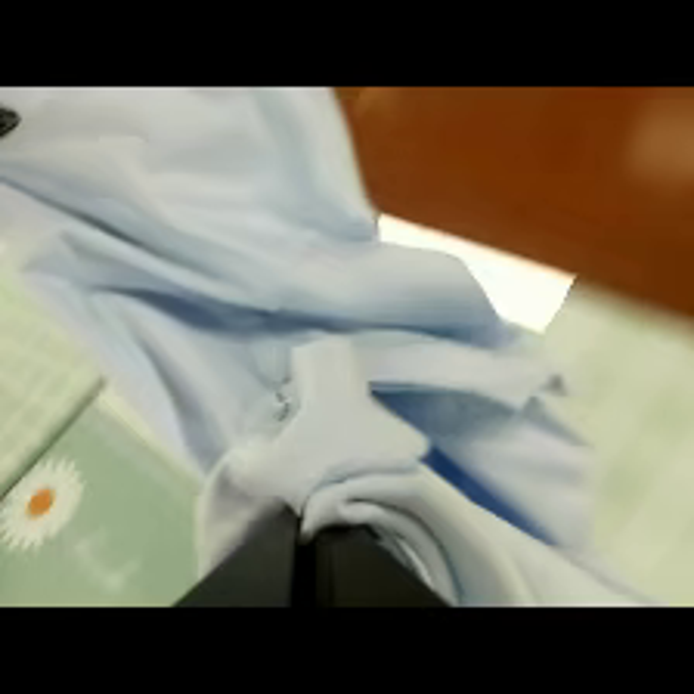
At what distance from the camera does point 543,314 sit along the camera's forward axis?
701 millimetres
